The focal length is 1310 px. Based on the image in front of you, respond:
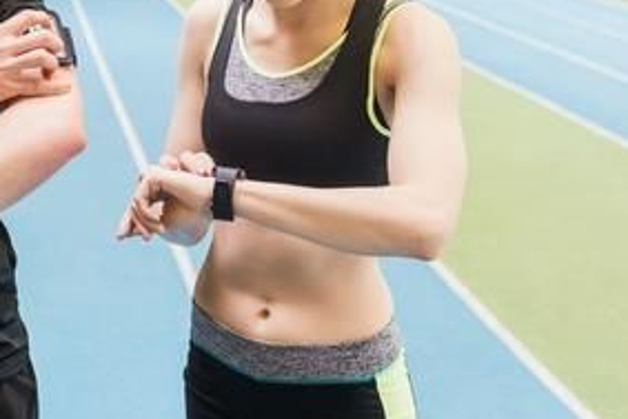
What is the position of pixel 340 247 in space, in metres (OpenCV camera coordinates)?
(0.04, 0.05, 1.87)

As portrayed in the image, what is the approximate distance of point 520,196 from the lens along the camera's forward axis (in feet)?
23.9

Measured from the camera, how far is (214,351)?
2154mm

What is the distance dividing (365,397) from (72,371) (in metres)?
2.92

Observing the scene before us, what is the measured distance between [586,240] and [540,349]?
1.47 meters

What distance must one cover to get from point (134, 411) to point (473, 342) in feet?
4.75

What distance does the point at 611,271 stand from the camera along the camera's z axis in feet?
20.1

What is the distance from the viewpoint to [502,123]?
29.8ft

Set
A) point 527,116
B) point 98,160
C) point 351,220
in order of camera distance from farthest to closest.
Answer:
point 527,116, point 98,160, point 351,220

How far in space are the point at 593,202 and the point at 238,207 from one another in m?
5.58

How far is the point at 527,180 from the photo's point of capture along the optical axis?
7.61 metres

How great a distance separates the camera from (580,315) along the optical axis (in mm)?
5560

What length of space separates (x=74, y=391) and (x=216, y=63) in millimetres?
2759

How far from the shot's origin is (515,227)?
6.72 m

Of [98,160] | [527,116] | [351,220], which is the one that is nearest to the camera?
[351,220]

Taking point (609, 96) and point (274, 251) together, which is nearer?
point (274, 251)

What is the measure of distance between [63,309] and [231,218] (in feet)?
12.1

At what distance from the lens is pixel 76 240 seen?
632 centimetres

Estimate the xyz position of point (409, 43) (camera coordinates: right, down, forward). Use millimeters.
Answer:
(141, -247, 1947)

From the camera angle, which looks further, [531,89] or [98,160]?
[531,89]

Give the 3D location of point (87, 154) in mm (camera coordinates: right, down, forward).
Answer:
(-1381, -336, 7951)

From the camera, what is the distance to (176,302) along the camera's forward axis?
5.54 m

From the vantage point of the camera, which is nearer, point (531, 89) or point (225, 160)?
point (225, 160)
